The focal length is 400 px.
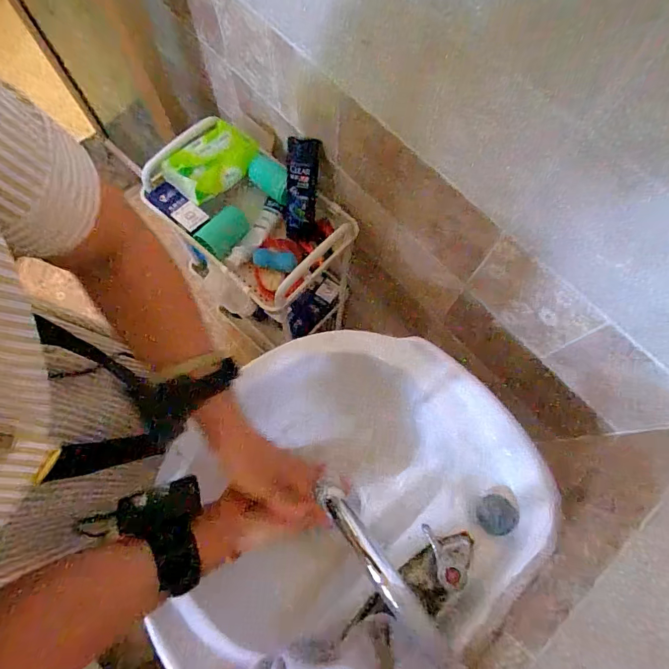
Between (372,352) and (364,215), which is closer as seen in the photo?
(372,352)

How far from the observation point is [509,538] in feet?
1.490

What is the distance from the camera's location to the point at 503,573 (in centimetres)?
43.5

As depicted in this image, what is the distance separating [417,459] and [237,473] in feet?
0.812

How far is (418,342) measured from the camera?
0.553 meters

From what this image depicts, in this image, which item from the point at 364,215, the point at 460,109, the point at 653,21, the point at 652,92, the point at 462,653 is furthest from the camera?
the point at 364,215

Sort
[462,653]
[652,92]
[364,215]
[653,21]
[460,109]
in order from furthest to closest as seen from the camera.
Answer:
[364,215]
[460,109]
[462,653]
[652,92]
[653,21]

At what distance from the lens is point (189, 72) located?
88.9cm

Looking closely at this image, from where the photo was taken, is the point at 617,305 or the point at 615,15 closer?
the point at 615,15

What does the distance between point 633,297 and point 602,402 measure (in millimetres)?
193

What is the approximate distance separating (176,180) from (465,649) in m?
0.801

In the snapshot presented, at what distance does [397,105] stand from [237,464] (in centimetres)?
47.0

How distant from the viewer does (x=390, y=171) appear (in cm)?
69.7

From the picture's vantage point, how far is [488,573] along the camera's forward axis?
439 mm

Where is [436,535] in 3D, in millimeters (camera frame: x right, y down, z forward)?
(121, 240, 479)

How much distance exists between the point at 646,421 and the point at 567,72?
42.9 cm

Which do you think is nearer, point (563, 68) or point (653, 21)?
point (653, 21)

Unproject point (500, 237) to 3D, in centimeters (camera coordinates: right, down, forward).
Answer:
(20.9, -12.3, 50.6)

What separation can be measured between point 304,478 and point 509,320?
38.6 centimetres

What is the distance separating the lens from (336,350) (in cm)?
58.4

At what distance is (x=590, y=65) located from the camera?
0.316m

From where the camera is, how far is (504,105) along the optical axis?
1.290 feet

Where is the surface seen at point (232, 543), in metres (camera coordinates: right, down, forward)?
(-0.099, 0.204, 0.393)
